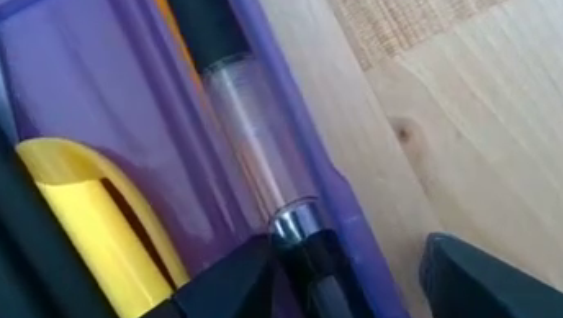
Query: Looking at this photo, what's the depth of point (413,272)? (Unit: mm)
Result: Around 104 millimeters.
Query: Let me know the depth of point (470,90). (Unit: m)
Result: 0.100 meters from the camera.
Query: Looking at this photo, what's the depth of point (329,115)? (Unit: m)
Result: I'd estimate 0.105 meters.
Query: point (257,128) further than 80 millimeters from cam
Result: yes
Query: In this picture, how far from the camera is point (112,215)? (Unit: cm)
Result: 10.7 centimeters from the camera.
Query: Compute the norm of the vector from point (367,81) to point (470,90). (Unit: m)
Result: Roughly 0.019 meters.
